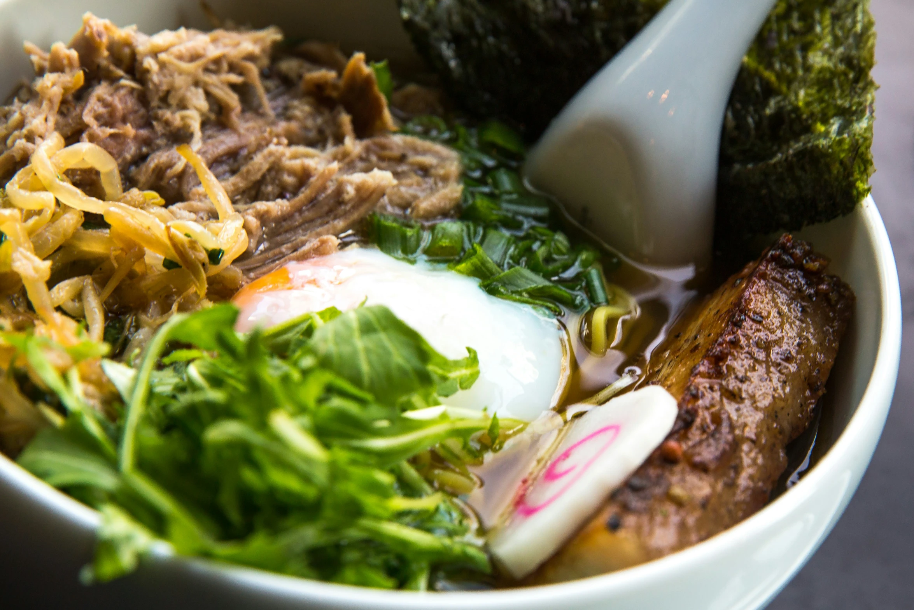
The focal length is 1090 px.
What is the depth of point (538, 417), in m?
0.20
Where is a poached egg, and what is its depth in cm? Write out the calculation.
Location: (434, 317)
Endpoints: (272, 273), (566, 368)
Span in pixels = sqrt((566 - 272)^2 + (368 - 273)^2) = 309 px
Physical span: about 5.7 cm
Depth = focal length * physical span / span in pixels = 1090 * 5.7 / 309 = 20.1 cm
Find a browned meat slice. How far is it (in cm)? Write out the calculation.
Location: (722, 411)
Endpoints: (588, 575), (823, 260)
Span in pixels = sqrt((823 - 588)^2 + (575 - 260)^2) = 393 px
Physical span: about 6.3 cm
Depth = focal length * physical span / span in pixels = 1090 * 6.3 / 393 = 17.5 cm
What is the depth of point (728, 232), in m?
0.23
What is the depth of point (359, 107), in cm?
24.2
